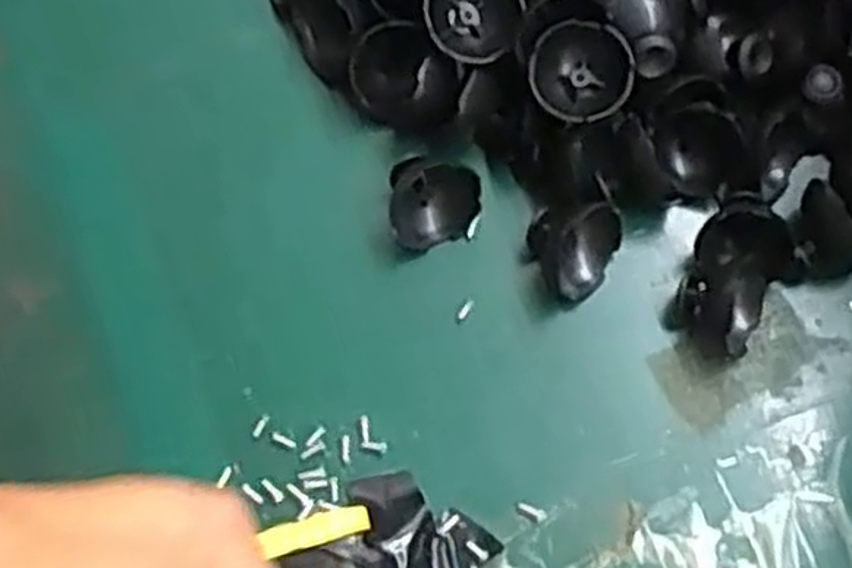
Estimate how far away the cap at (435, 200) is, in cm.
29.7
